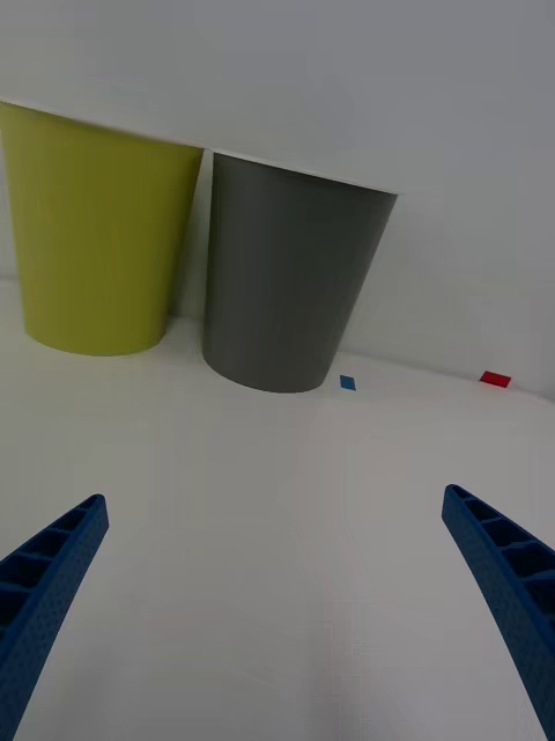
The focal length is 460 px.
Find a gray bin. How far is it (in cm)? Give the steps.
Position in the image: (283, 271)
Opposite edges: (256, 387), (305, 175)
Apparent span = sqrt((305 - 256)**2 + (387 - 175)**2) = 218 px
Actual span ~ 22.5 cm
Distance from the camera = focal length * actual span / apparent span = 460 * 22.5 / 218 = 47.5 cm
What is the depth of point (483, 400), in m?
0.625
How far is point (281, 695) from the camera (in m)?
0.221
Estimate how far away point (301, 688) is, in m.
0.226
